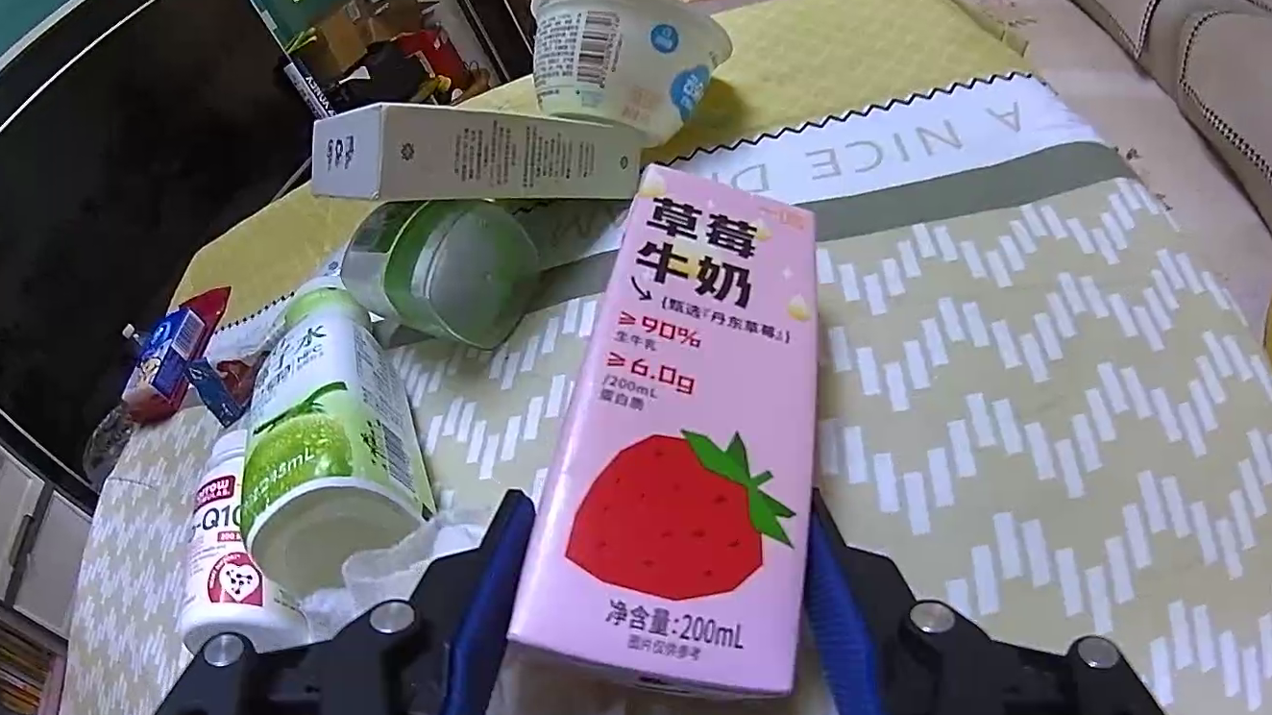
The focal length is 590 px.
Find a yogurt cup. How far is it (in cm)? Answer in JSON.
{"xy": [627, 50], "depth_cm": 21.3}
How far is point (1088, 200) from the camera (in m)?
0.161
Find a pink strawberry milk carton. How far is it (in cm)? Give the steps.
Position in the image: (685, 420)
Opposite edges: (570, 403), (815, 464)
Size in pixels = √((815 - 570)² + (464 - 403)²) = 252 px
True size ≈ 5.0 cm
Distance = focal length · true size / size in pixels = 590 · 5.0 / 252 = 11.7 cm
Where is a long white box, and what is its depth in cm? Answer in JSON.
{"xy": [474, 151], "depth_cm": 18.5}
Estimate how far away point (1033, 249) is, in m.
0.159
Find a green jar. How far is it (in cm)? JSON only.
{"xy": [445, 271], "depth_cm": 19.5}
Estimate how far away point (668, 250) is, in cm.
14.2
